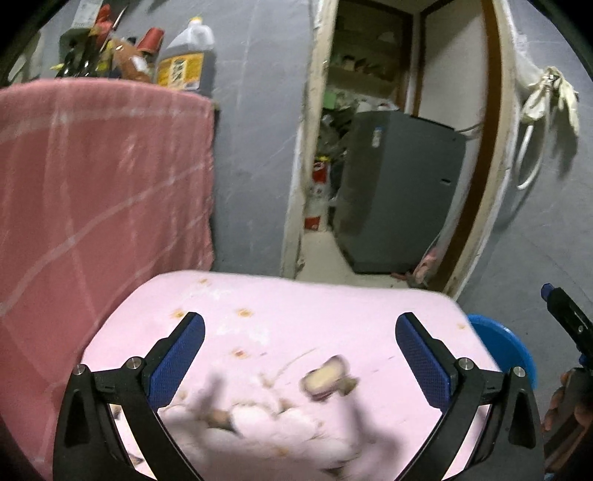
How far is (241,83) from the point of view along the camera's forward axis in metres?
0.437

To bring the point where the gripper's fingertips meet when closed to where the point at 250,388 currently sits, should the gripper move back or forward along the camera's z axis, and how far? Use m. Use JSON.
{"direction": "forward", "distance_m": 0.028}

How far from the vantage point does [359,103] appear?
4.818ft

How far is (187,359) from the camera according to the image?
85 millimetres

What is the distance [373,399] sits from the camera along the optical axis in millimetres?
159

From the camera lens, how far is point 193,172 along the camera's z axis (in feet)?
1.256

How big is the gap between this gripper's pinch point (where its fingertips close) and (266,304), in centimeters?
12.3

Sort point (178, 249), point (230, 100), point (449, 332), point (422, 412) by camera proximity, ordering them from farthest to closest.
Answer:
point (230, 100) → point (178, 249) → point (449, 332) → point (422, 412)

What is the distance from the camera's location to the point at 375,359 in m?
0.198

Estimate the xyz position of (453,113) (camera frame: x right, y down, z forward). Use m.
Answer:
(0.928, -0.809, 0.932)

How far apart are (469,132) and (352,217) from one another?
84.8 cm

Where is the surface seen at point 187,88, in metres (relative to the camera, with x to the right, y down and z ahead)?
(-0.243, -0.354, 0.364)

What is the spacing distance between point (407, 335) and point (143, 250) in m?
0.322

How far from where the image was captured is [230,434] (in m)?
0.117

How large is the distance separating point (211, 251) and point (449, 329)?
516mm

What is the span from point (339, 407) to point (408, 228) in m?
1.077

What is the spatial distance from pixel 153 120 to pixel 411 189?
1043 millimetres

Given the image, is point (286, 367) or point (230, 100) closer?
point (286, 367)

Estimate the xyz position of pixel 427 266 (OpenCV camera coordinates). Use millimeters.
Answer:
(708, 97, 1095)

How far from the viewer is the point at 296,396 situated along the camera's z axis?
16.0 centimetres

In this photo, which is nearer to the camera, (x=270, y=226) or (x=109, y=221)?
(x=109, y=221)

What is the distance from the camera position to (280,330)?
0.724ft

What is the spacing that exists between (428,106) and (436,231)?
0.941m

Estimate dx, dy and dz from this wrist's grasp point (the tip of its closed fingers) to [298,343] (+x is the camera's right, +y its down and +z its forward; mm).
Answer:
(1, 58, 79)

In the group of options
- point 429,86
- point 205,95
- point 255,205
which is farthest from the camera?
point 429,86

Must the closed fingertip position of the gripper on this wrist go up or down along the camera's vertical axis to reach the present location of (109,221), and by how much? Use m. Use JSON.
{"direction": "up", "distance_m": 0.065}
